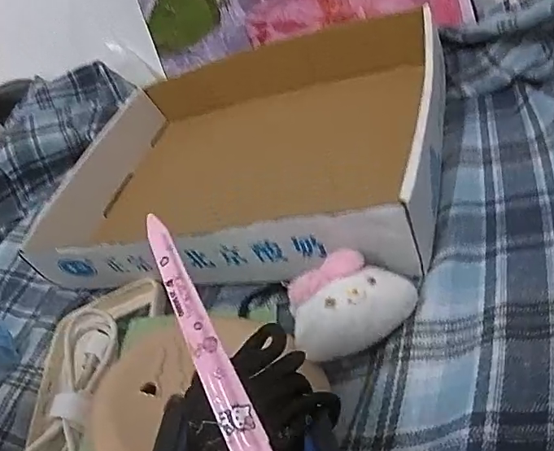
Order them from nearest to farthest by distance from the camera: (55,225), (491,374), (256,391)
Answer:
(256,391) → (491,374) → (55,225)

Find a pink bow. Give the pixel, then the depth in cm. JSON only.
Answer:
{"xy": [342, 264], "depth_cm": 17.0}

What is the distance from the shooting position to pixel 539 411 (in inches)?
4.84

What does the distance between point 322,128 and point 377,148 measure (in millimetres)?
50

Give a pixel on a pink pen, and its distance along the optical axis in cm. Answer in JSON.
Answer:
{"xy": [215, 391], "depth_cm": 10.8}

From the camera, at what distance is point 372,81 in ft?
1.032

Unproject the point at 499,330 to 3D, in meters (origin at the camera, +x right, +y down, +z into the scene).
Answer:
(0.074, 0.032, 0.151)

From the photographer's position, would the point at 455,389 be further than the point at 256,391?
Yes

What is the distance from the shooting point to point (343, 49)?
0.320 metres

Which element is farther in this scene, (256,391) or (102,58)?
(102,58)

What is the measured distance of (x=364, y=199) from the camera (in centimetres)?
23.6

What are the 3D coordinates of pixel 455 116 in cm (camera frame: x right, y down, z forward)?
(9.9, -6.2, 26.2)

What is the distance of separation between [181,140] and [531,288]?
0.932ft

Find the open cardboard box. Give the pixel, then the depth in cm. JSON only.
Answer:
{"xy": [288, 154], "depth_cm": 29.2}

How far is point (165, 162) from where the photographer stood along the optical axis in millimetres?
362

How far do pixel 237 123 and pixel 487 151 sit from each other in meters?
0.183

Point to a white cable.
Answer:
(76, 391)

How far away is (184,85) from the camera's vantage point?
1.249ft

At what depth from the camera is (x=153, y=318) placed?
8.44 inches

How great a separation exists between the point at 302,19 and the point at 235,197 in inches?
7.06

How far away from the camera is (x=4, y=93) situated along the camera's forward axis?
622 mm
